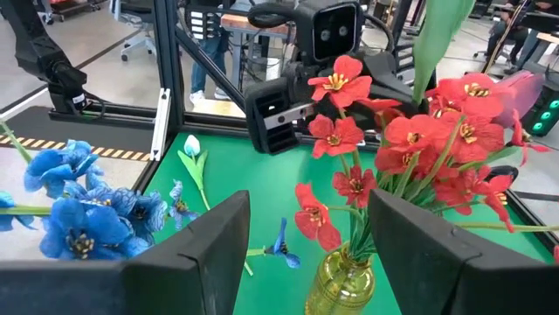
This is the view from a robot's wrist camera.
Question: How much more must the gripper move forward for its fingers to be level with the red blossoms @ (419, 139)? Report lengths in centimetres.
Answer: 5.4

